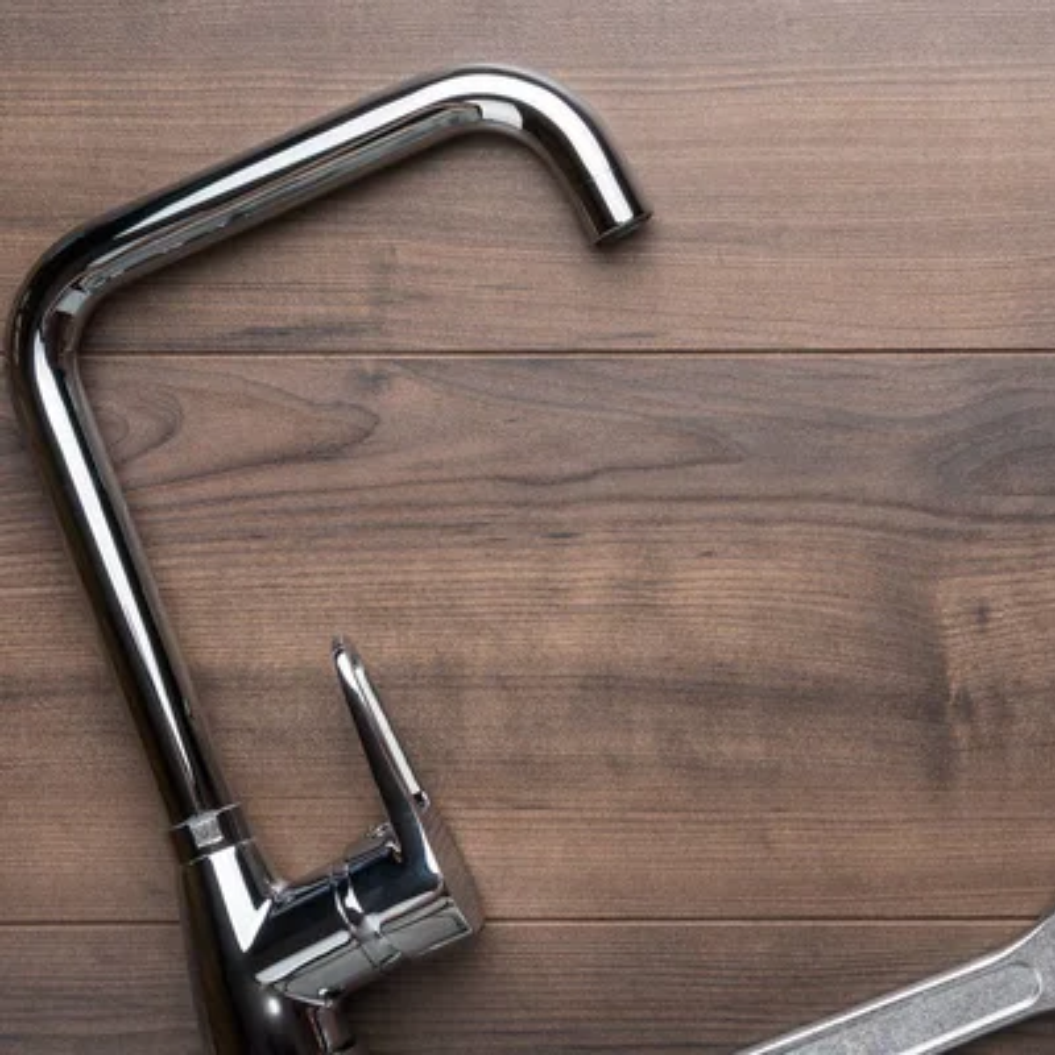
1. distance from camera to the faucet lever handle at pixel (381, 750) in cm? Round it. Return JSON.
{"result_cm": 86}
